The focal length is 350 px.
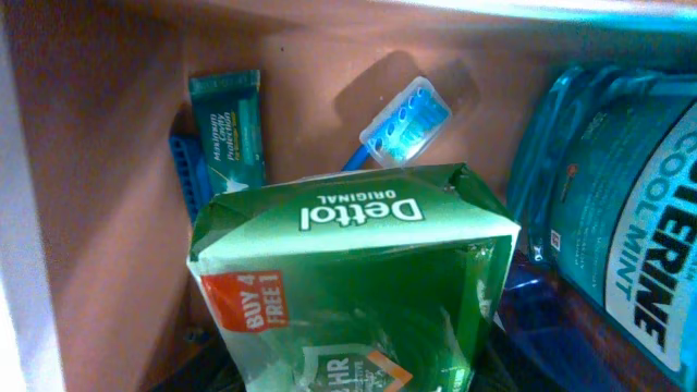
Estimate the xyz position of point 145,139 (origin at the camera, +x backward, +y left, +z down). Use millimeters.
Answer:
(-135, 77, -21)

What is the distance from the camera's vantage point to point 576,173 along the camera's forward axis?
0.109m

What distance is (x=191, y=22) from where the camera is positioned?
0.148 metres

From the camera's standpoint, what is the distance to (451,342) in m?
0.062

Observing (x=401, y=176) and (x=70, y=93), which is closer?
(x=401, y=176)

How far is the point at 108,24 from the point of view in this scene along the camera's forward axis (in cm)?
11.1

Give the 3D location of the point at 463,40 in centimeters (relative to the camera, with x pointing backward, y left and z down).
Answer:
(-14.2, -4.8, -6.2)

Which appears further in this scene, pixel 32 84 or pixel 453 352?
pixel 32 84

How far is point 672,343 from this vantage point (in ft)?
0.242

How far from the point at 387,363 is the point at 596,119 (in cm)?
10.1

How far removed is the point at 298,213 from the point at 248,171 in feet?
0.329

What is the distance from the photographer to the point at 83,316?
11.3 cm

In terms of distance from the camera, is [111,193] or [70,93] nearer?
[70,93]

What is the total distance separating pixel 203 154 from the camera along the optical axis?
156 millimetres

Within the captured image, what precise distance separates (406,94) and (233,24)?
0.257 ft

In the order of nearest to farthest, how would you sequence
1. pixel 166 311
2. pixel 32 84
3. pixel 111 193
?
1. pixel 32 84
2. pixel 111 193
3. pixel 166 311

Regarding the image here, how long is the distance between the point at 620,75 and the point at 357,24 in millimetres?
93

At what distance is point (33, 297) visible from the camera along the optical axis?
0.095 metres

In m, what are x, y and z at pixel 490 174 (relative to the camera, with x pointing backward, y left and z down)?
(-0.159, -0.066, -0.009)

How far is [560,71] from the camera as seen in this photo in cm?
14.4

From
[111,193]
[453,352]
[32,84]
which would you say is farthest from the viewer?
[111,193]

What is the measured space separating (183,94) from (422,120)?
105 mm

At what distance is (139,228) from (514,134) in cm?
16.0
